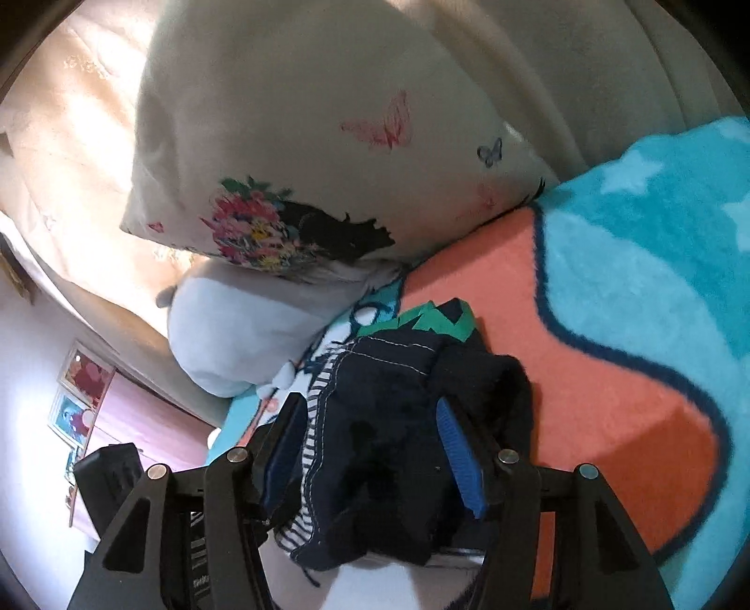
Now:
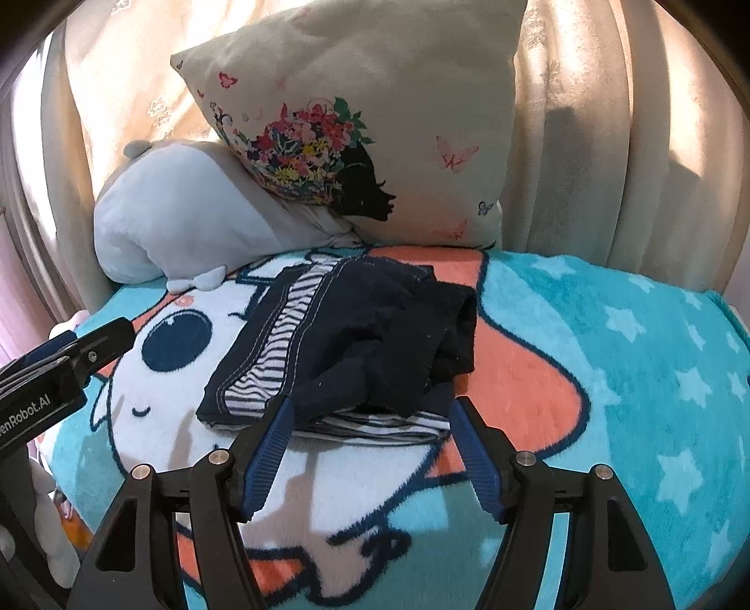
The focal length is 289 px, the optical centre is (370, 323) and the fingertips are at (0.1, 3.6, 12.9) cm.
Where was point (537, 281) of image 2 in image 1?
[621, 216]
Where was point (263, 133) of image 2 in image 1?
[218, 245]
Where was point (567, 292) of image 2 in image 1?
[666, 211]
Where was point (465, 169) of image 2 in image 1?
[415, 130]
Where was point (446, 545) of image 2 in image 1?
out of view
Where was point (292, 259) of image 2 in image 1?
[339, 326]
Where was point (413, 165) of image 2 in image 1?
[354, 176]
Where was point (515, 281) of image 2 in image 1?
[589, 236]
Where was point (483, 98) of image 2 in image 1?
[337, 36]
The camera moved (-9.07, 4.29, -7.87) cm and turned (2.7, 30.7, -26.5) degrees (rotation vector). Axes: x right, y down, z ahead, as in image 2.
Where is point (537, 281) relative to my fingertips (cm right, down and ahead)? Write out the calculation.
Same point in image 1: (621, 216)
Lens distortion: too large to triangulate
Depth ≈ 26.2 cm
Right of the camera ≈ 17.4 cm
Down from the camera ≈ -4.3 cm
From the fingertips = (right, down, depth) - fingertips = (17.4, -4.3, 26.2) - (0.1, 3.6, 12.9) = (17.3, -7.9, 13.3) cm
Is that point where the fingertips would close? no
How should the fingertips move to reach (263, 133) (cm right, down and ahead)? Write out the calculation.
Same point in image 1: (218, 245)
Lens distortion: noticeable, but triangulation still works here
Corrected for the turn = (218, 245) rotated by (-2.7, -30.7, 26.5) degrees = (19, 80)
Disparity in x = 19 - 263 = -244 px
Pixels from centre = 19 - 370 = -351 px
Depth = (focal length · move right - pixels from centre · move ahead) / disparity = (289 · (-9.07) - (-351) · (-7.87)) / (-244) = (-2621.23 - 2762.37) / (-244) = -5383.6 / (-244) = 22.1 cm
Right of the camera ≈ -10.3 cm
Down from the camera ≈ -18.4 cm
From the fingertips = (right, down, depth) - fingertips = (-10.3, -18.4, 22.1) - (0.1, 3.6, 12.9) = (-10.4, -22.0, 9.2) cm
Is that point where the fingertips would close? no
